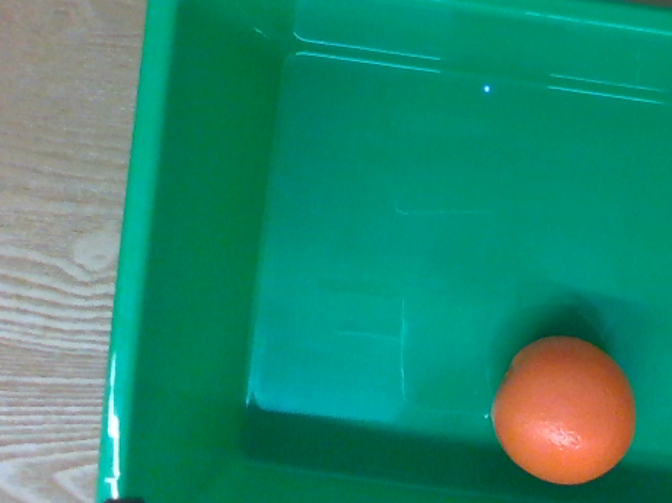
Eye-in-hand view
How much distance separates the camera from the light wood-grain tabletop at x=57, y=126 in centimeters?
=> From the viewpoint of this photo, the light wood-grain tabletop at x=57, y=126 is 46.8cm away.
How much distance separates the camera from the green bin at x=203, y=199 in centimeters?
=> From the viewpoint of this photo, the green bin at x=203, y=199 is 39.2cm away.
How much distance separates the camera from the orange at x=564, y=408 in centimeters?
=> From the viewpoint of this photo, the orange at x=564, y=408 is 42.3cm away.
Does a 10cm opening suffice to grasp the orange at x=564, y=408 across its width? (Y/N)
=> Y
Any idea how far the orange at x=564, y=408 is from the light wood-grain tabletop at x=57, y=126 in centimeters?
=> The distance separating the orange at x=564, y=408 and the light wood-grain tabletop at x=57, y=126 is roughly 29.7cm.
